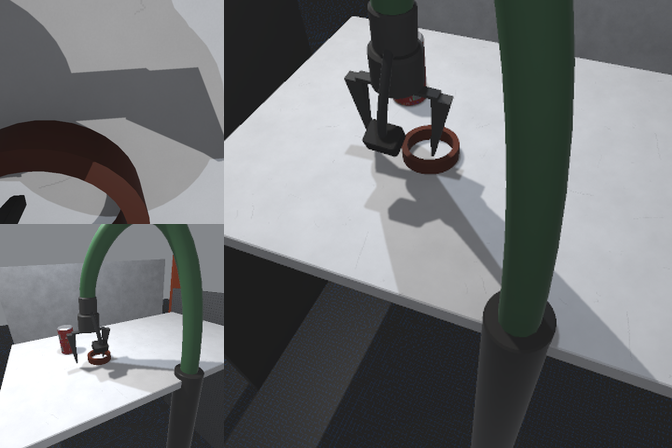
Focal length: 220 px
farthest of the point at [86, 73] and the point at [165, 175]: the point at [165, 175]
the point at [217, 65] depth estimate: 0.10 m
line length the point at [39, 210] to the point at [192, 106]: 0.10 m
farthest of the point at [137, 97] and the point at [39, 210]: the point at [39, 210]
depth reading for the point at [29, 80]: 0.09 m
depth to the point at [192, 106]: 0.10 m
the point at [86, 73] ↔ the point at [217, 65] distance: 0.06 m
